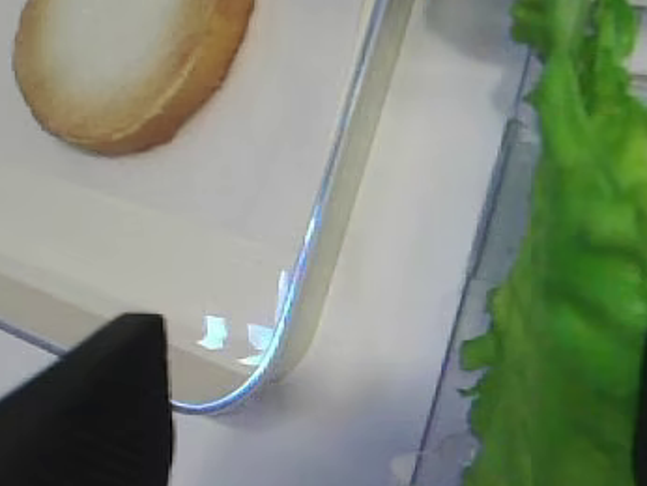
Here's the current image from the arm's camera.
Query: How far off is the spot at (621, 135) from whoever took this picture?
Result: Somewhere near 128 millimeters.
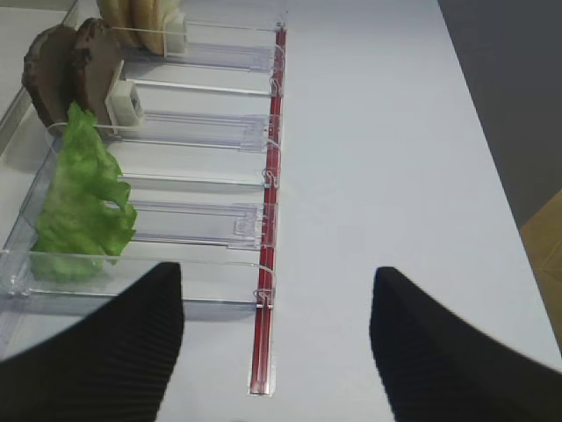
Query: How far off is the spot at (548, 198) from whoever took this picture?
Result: Somewhere near 903 millimeters.
